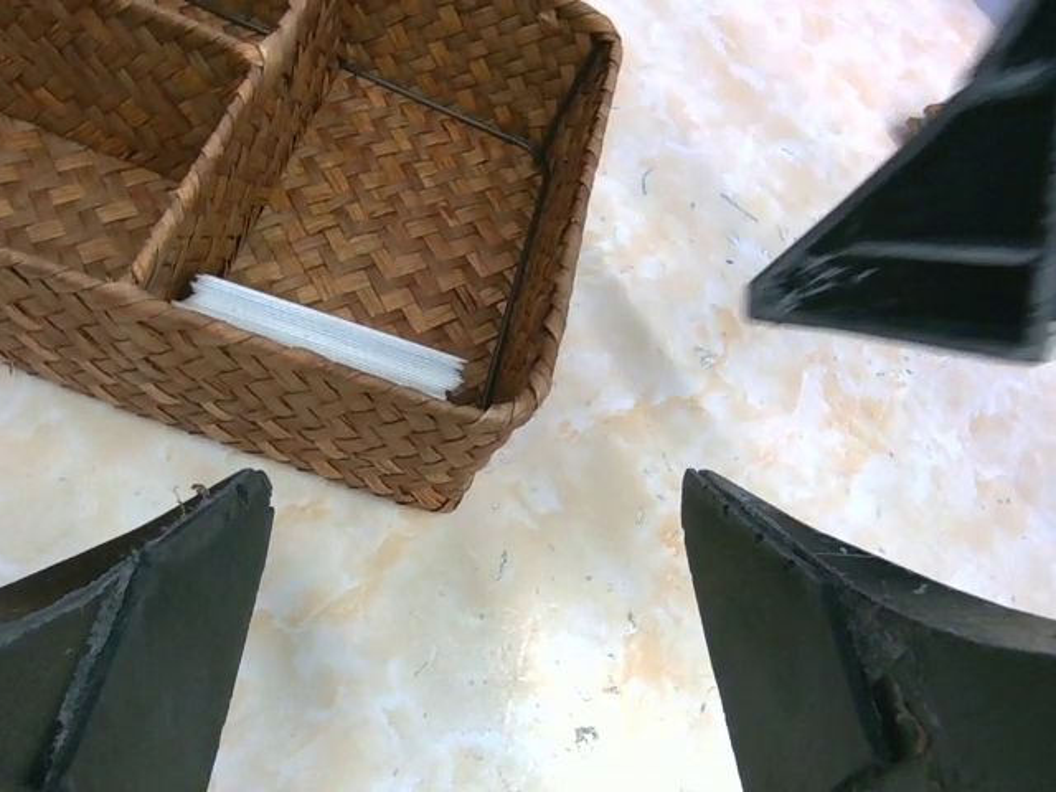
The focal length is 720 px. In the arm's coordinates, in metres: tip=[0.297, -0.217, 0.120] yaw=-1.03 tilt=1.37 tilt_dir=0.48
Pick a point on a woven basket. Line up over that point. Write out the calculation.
Woven basket: at (42, 155)
Going straight down, the gripper lands at: (391, 597)
Error right in the picture ≈ -0.141 m
Error up in the picture ≈ 0.148 m
Picture right, in the arm's axes = (cos(yaw), sin(yaw)) = (cos(-1.03), sin(-1.03)) = (0.515, -0.857)
Picture up, in the arm's axes = (-sin(yaw), cos(yaw)) = (0.857, 0.515)
Move = error right × picture right + error up × picture up = -0.141 × (0.515, -0.857) + 0.148 × (0.857, 0.515) = (0.054, 0.197) m
New position = tip + move = (0.297, -0.217) + (0.054, 0.197) = (0.351, -0.020) m
Length of the move = √(0.054² + 0.197²) = 0.204 m
Lined up before moving (within 0.02 m)? 0.204 ≥ 0.02, so no
